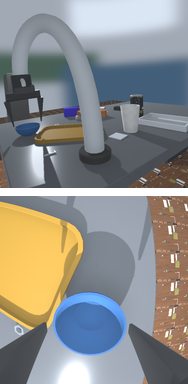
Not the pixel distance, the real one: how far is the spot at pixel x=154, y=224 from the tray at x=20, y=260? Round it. 38 inches
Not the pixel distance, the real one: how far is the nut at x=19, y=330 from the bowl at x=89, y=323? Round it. 5 inches
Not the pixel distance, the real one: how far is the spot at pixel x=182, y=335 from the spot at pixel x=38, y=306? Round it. 55 inches
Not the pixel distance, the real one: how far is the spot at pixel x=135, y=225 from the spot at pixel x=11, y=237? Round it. 7 inches
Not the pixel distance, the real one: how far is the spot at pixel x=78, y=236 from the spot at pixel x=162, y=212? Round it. 39 inches
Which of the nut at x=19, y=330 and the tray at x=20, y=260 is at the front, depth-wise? the tray
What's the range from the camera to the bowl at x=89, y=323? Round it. 7 inches
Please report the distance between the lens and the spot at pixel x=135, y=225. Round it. 6 inches
